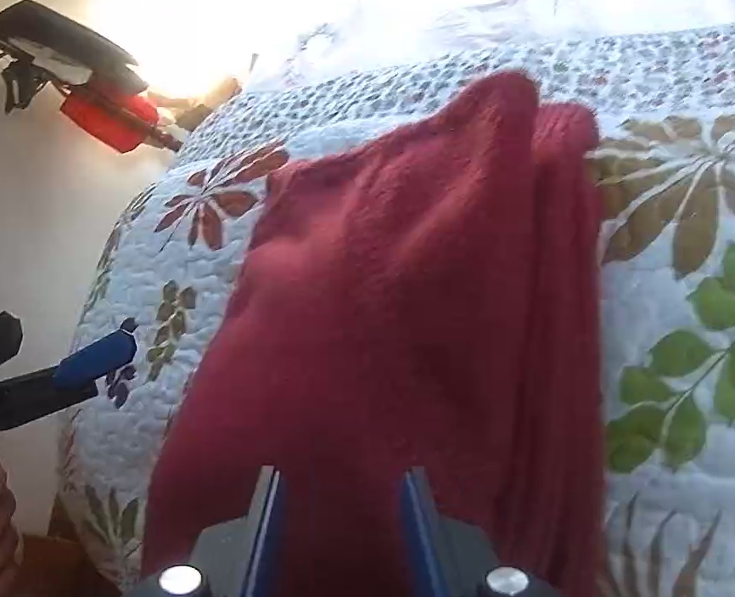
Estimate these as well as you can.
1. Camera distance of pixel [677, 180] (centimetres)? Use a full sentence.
Pixel [677, 180] is at a depth of 20 centimetres.
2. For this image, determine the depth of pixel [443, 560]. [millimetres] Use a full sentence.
In this image, the depth of pixel [443, 560] is roughly 83 millimetres.
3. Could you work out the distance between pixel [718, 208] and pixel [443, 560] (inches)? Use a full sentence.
The estimated distance from pixel [443, 560] to pixel [718, 208] is 7 inches.
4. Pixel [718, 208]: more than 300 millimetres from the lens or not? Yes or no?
No.
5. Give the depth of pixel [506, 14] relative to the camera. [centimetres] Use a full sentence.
From where the picture was taken, pixel [506, 14] is about 69 centimetres away.
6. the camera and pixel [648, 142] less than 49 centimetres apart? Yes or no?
Yes.
